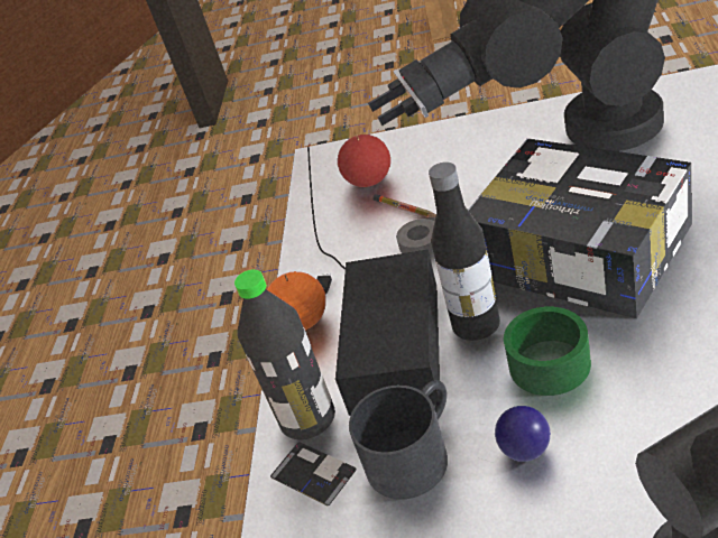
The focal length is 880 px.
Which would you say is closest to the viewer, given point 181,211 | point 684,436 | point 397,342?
point 684,436

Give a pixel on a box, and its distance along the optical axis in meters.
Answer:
(585, 223), 1.022 meters

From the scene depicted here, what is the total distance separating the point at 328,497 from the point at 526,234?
1.245ft

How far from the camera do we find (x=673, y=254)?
1.086 metres

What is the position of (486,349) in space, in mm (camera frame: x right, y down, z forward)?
(152, 95, 1045)

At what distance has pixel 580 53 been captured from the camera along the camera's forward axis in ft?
4.006

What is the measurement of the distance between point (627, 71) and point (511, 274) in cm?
34.8

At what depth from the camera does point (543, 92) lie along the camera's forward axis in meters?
2.846

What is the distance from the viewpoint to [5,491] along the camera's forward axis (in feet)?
6.811

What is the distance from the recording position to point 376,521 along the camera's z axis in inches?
35.41

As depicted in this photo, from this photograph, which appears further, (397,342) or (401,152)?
(401,152)

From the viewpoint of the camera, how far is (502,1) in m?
1.181

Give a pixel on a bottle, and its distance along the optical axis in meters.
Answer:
(461, 259), 0.979 meters

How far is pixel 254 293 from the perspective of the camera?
89.0 centimetres

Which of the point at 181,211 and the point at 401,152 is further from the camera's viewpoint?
the point at 181,211

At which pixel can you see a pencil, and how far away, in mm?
(403, 205), 1289 mm

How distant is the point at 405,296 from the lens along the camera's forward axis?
3.454 feet

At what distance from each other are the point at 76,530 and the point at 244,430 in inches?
16.55

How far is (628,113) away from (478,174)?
232 millimetres

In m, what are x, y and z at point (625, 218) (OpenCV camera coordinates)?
(0.307, -0.059, 1.013)
